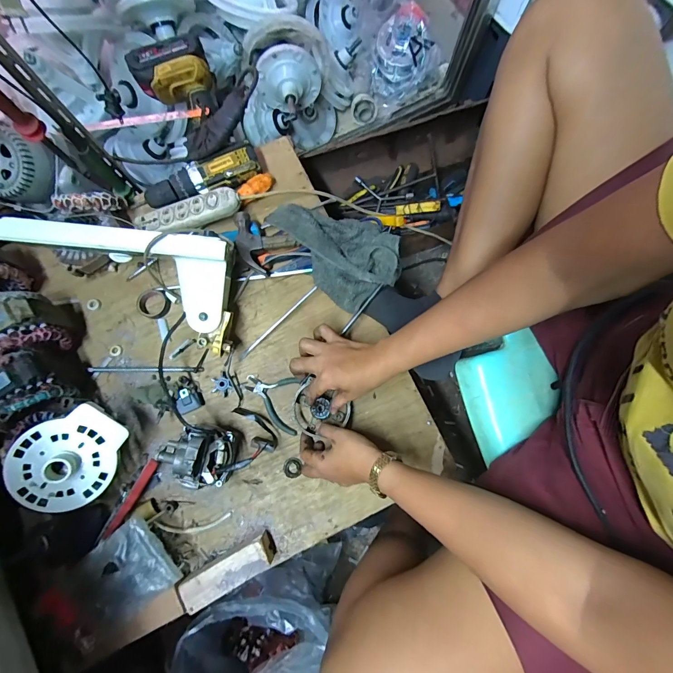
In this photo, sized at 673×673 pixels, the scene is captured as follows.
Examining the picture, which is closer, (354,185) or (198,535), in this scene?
(198,535)

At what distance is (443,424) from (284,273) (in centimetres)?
55.3

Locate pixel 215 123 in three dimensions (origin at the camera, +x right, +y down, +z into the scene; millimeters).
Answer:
(-184, -324, 525)

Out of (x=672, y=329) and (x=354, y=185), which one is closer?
(x=672, y=329)

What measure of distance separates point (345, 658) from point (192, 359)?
1.386 ft

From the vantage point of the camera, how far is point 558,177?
1.293ft

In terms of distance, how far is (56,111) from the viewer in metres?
0.458

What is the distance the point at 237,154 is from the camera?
55.7cm

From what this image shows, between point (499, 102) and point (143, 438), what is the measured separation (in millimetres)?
644

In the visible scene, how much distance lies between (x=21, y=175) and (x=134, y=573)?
0.630 metres

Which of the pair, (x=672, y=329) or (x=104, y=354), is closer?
(x=672, y=329)

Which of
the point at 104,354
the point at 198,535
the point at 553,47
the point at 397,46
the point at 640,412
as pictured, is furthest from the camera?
the point at 397,46

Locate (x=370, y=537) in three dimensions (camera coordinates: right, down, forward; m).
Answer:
(0.079, 0.467, 0.802)

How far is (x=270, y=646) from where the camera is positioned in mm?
593

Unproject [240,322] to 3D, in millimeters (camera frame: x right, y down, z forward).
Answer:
(-157, -23, 562)

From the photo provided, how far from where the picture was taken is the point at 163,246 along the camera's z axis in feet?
1.510

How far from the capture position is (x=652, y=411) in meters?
0.248

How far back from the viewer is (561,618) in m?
0.253

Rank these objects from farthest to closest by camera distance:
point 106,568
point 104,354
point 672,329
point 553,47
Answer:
point 104,354 > point 106,568 > point 553,47 > point 672,329

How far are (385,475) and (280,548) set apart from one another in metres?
0.222

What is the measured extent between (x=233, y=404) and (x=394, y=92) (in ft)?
2.540

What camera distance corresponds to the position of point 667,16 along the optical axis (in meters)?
0.486

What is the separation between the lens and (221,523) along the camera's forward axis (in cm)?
50.6
